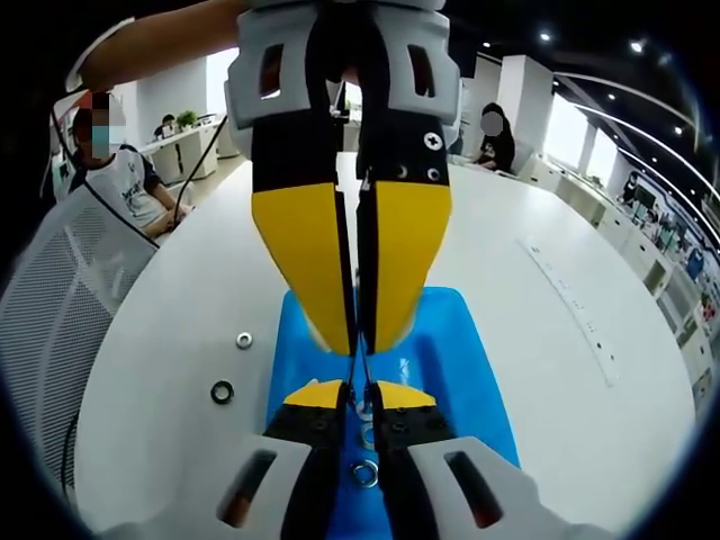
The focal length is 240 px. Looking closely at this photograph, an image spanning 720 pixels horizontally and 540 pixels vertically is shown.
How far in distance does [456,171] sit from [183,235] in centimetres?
69.5

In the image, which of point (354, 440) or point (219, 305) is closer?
point (354, 440)

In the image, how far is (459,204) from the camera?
0.422 meters

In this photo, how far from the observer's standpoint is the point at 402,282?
6.2 cm

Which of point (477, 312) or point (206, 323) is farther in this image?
point (477, 312)

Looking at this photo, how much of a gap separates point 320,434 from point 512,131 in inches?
171.70

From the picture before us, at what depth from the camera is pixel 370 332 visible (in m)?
0.067

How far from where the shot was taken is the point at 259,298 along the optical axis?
0.684 ft

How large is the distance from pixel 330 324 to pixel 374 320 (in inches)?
0.48

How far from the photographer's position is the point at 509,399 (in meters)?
0.148

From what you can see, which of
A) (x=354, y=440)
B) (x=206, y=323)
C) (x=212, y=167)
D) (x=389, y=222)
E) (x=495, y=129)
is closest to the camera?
(x=389, y=222)

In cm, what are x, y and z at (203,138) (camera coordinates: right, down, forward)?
(-214.5, -182.8, 227.2)

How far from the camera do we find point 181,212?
2.337 ft

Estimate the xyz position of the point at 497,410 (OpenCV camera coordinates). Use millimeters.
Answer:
(73, 73, 97)

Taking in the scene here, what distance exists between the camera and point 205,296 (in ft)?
0.660

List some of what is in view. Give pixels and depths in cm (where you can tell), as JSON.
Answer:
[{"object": "blue container", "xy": [461, 372], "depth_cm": 13.8}, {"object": "tweezers", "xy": [350, 369]}]

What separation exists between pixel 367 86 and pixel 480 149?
2342 mm

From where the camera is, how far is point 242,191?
1.297ft
